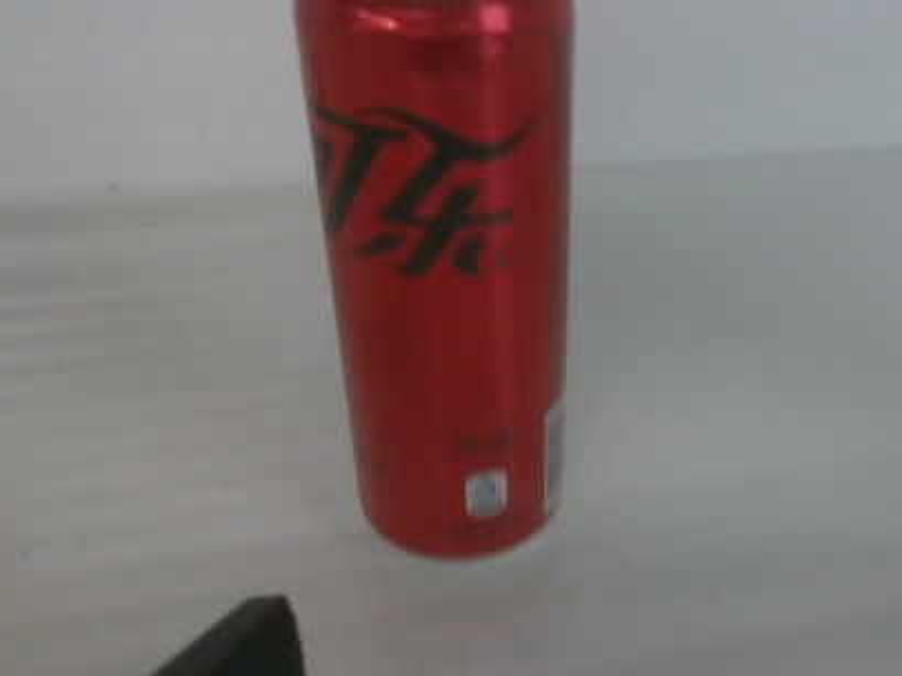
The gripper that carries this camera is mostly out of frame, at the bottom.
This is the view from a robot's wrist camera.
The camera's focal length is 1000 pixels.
**Tell me whether the jaws would still fall short of the red can once pushed 7 cm along their axis.
A) Yes
B) No**
A

**With respect to the gripper, is the red can located on the left or on the right?
A) left
B) right**
A

